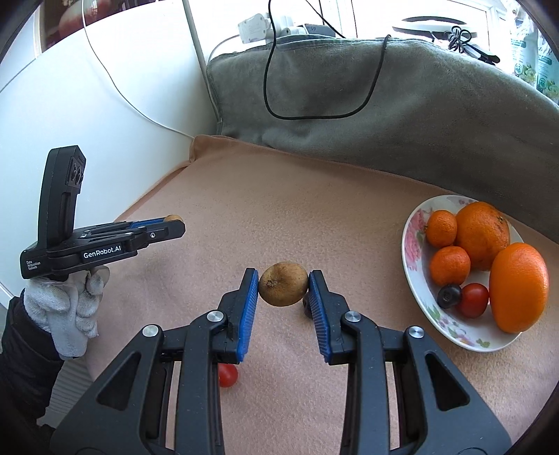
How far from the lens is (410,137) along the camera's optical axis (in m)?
0.202

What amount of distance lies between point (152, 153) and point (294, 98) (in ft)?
0.944

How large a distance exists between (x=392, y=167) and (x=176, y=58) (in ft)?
1.432

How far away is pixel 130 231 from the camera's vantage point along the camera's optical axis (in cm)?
15.7

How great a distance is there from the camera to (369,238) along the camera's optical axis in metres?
0.218

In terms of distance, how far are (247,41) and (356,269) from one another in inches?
16.36

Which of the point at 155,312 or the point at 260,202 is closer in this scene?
the point at 155,312

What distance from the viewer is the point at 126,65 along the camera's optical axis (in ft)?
0.755

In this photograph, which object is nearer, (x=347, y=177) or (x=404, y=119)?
(x=404, y=119)

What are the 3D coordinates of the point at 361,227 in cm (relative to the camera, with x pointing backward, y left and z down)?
(-22.9, -9.1, 0.7)

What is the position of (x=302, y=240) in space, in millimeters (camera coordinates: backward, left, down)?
(-234, -24, 22)

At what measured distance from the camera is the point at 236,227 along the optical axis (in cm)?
26.7

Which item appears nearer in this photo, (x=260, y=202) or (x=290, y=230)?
(x=290, y=230)

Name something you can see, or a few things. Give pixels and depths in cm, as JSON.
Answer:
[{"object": "flowered white plate", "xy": [414, 245], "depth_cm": 17.3}, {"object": "dark berry", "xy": [449, 296], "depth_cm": 12.6}, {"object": "red cherry tomato", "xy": [228, 375], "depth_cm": 12.6}]

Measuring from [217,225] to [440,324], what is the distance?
269mm

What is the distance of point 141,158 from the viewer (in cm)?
33.9

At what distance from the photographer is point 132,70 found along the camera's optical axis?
0.243 meters

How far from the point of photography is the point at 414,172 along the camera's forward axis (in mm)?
237
